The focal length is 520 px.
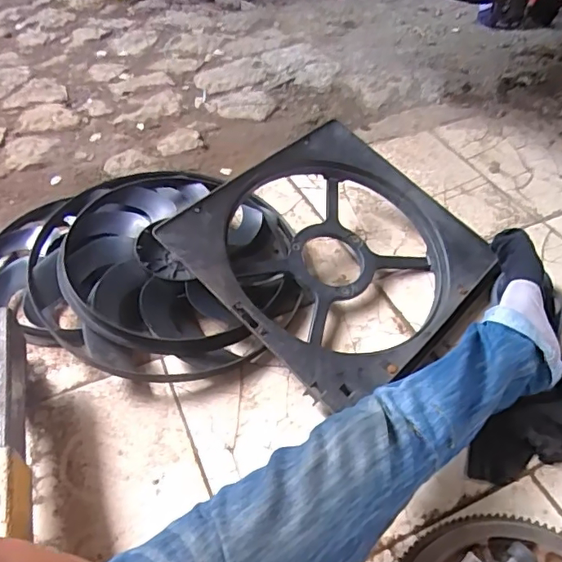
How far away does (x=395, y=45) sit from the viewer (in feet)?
5.751

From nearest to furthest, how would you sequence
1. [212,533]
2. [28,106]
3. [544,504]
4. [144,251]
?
[212,533] < [544,504] < [144,251] < [28,106]

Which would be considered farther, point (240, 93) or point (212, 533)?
point (240, 93)

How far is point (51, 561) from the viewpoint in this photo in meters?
0.325

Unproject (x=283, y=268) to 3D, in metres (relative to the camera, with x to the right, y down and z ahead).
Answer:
(0.004, -0.022, 0.913)

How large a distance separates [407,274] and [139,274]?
1.594 feet

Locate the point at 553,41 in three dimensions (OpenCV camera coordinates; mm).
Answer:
(835, -735, 1606)

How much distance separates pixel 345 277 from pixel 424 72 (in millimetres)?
816

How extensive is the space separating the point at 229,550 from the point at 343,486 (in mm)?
126

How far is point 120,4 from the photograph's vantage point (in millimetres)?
1937

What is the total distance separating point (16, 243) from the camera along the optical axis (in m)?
0.998

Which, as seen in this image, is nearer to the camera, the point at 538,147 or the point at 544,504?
the point at 544,504

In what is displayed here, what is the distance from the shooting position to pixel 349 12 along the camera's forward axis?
6.136ft

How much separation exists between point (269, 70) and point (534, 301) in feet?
3.635

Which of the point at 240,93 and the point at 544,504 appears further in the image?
the point at 240,93

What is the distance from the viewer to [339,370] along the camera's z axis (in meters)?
0.782

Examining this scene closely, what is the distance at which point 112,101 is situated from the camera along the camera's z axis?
145.3cm

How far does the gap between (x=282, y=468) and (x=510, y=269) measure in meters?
0.578

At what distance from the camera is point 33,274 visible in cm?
87.5

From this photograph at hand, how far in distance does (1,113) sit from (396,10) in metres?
1.436

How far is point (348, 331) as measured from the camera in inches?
35.34

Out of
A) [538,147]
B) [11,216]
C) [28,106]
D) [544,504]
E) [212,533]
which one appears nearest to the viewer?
[212,533]

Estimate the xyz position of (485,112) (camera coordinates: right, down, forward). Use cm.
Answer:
(54.2, -44.7, 138.7)
